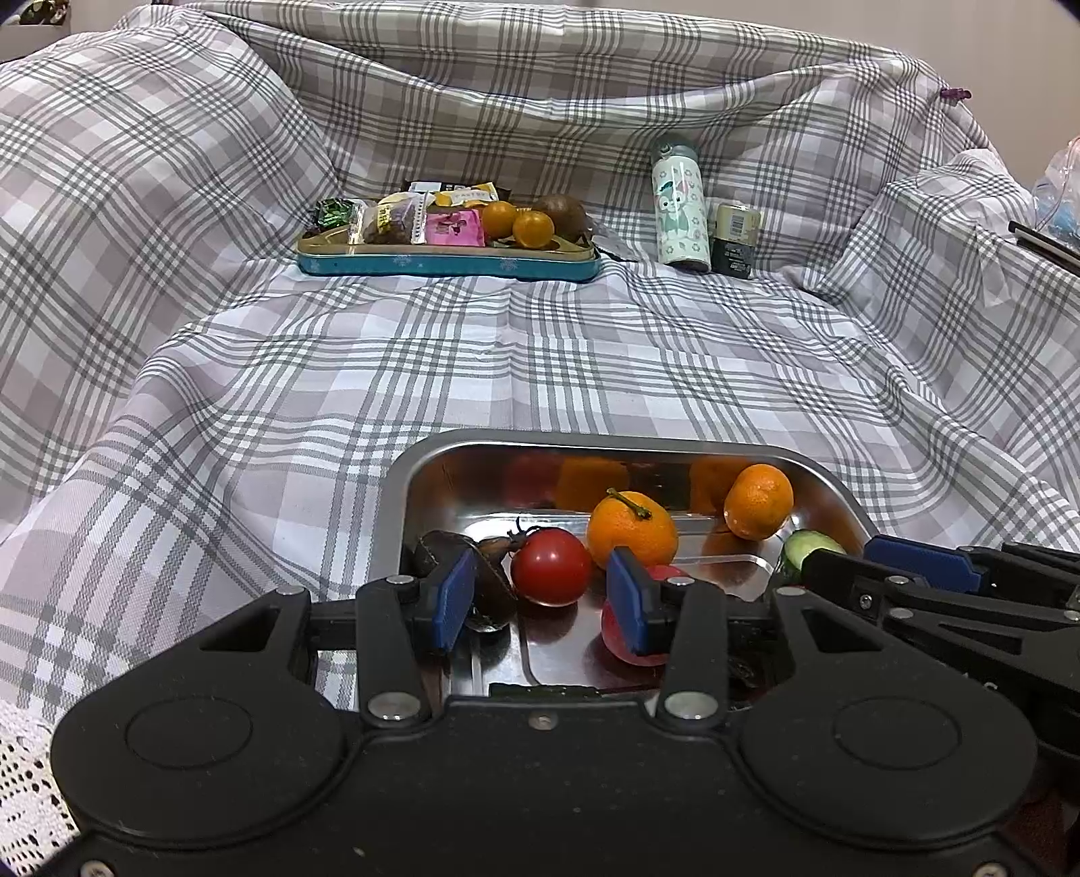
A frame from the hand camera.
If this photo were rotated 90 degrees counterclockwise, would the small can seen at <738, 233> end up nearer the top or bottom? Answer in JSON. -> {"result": "top"}
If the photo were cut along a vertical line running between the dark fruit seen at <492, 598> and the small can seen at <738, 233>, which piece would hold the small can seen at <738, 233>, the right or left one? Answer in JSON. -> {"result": "right"}
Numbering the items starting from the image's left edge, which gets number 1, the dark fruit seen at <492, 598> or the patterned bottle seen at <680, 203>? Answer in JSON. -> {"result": "the dark fruit"}
